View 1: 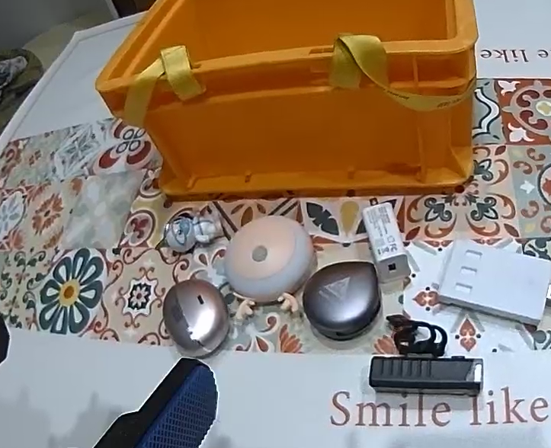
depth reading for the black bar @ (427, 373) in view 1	268 mm
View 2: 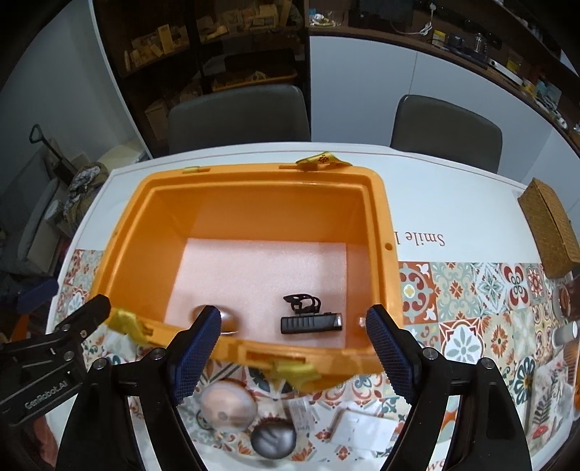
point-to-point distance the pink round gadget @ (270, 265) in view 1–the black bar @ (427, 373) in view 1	136 mm
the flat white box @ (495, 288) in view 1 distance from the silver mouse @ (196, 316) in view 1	216 mm
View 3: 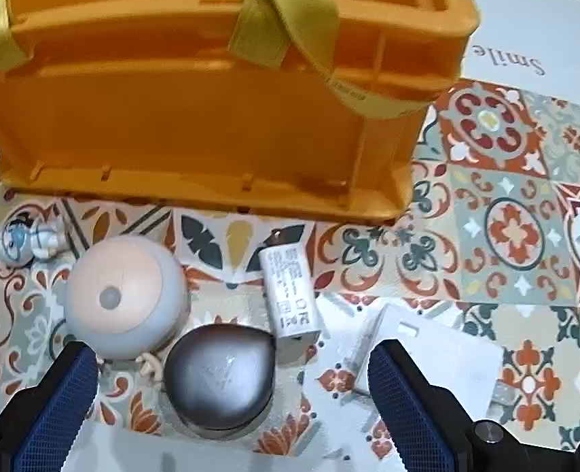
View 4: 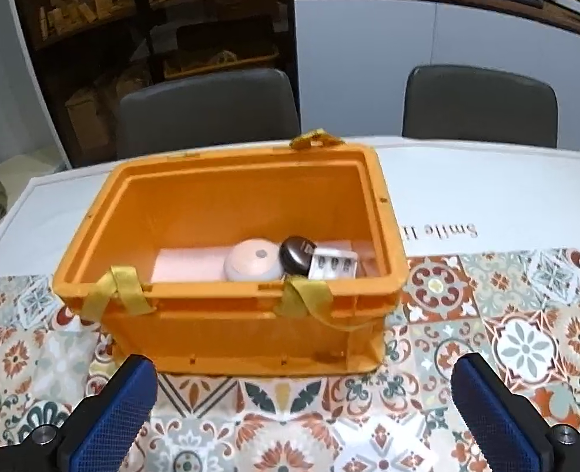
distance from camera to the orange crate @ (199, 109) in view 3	194 mm
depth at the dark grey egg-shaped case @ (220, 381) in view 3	187 mm
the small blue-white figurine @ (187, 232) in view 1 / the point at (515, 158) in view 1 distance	293 mm
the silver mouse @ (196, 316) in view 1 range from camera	342 mm
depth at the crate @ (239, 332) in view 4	306 mm
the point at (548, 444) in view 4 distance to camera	59 mm
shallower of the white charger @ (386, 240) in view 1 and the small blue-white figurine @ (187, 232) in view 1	the white charger
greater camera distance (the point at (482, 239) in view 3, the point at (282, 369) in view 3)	the point at (482, 239) in view 3
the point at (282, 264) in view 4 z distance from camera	400 mm
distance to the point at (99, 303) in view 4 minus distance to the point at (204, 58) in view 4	-847 mm
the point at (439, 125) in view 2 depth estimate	403 mm
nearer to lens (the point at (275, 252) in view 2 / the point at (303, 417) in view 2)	the point at (303, 417) in view 2
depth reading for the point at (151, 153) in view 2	953 mm
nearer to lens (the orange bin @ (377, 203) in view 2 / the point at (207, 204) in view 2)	the orange bin @ (377, 203) in view 2
